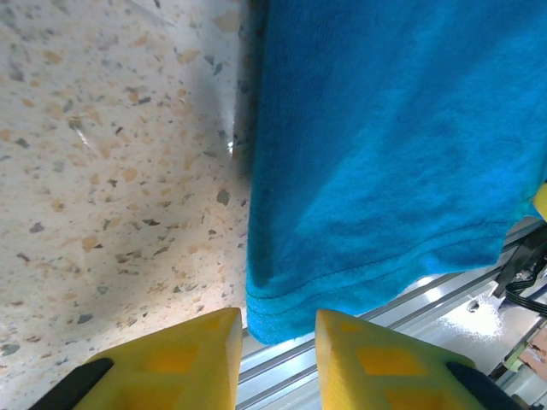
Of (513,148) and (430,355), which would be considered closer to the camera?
(430,355)

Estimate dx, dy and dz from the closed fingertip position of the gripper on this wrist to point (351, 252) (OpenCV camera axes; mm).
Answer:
(26, -18, 21)

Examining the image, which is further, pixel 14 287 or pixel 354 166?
pixel 354 166

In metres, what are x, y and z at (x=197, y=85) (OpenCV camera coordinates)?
(-0.015, -0.024, 0.067)

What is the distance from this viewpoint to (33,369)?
0.285ft

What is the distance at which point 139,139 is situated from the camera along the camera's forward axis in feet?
0.22

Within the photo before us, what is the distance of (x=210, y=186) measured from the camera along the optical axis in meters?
0.08

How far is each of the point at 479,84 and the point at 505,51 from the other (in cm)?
1.1

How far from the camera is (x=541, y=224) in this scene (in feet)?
0.86

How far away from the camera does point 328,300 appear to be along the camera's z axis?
0.12m

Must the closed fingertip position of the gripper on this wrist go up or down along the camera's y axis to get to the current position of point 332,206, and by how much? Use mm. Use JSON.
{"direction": "up", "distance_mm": 34}

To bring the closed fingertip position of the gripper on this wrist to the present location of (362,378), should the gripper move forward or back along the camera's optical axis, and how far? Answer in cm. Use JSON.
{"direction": "back", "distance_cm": 3.5}

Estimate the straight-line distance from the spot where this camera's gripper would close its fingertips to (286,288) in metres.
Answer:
0.02

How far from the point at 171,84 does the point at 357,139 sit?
5.0 centimetres

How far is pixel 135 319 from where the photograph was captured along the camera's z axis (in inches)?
3.75

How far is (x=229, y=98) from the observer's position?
0.07m

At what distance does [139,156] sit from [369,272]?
9.0 centimetres

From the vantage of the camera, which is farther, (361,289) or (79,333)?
(361,289)

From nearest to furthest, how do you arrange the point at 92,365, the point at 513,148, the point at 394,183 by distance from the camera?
the point at 92,365 → the point at 394,183 → the point at 513,148

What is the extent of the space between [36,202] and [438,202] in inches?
4.85

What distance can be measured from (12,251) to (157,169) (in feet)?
0.11

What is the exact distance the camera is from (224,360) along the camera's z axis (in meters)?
0.07

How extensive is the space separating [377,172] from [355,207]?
13 millimetres

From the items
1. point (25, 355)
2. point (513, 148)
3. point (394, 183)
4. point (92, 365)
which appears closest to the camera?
point (92, 365)

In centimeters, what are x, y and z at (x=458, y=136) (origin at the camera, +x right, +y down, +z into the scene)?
(6.3, -2.3, 11.2)

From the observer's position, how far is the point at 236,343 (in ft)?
0.27

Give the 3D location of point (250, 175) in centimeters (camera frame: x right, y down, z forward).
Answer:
(-0.6, -0.8, 8.7)
